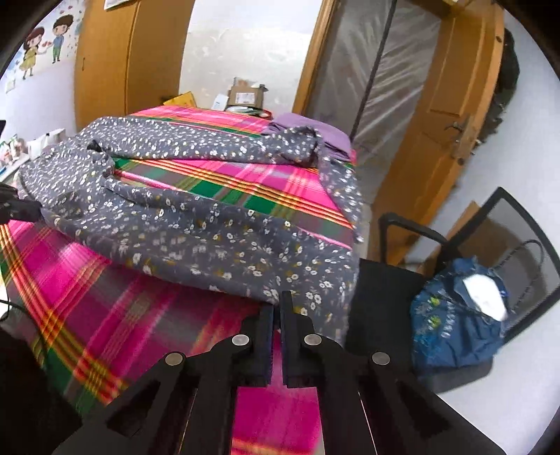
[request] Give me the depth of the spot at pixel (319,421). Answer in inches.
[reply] 4.4 inches.
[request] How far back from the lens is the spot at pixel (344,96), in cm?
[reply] 131.5 centimeters.
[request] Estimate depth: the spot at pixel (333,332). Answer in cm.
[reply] 16.1 centimeters.
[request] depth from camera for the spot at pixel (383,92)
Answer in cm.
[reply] 119.7 centimeters.
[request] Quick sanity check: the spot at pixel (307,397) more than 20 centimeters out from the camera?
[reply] No.
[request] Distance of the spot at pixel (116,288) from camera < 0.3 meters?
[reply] Yes.
